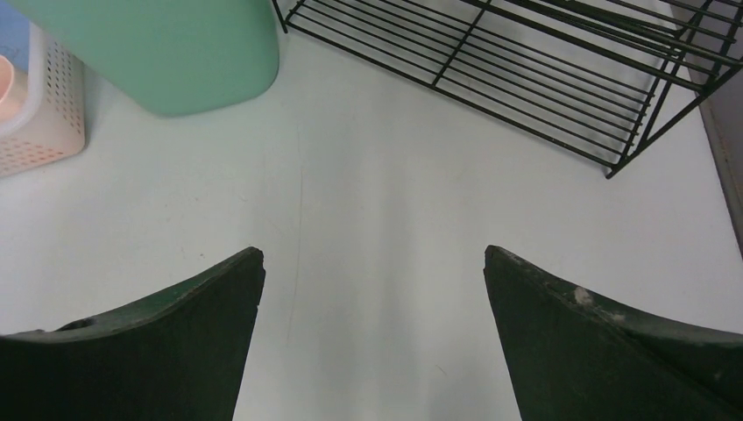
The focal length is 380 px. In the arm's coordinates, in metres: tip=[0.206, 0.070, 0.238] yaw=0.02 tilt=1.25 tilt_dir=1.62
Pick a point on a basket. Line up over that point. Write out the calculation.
Basket: at (42, 136)
Going straight down, the gripper lands at: (400, 314)
Offset right in the picture ≈ -0.361 m
Offset up in the picture ≈ 0.174 m
Picture right, in the arm's axes = (cos(yaw), sin(yaw)) = (cos(0.02), sin(0.02)) = (1.000, 0.020)
Picture up, in the arm's axes = (-sin(yaw), cos(yaw)) = (-0.020, 1.000)
Move = offset right · picture right + offset up · picture up = -0.361 · (1.000, 0.020) + 0.174 · (-0.020, 1.000) = (-0.364, 0.167) m
Goal = tip + move = (0.206, 0.070) + (-0.364, 0.167) = (-0.158, 0.237) m
Distance to move = √((-0.364)² + 0.167²) = 0.400 m
Lined up before the move (within 0.02 m)? 0.400 ≥ 0.02, so no
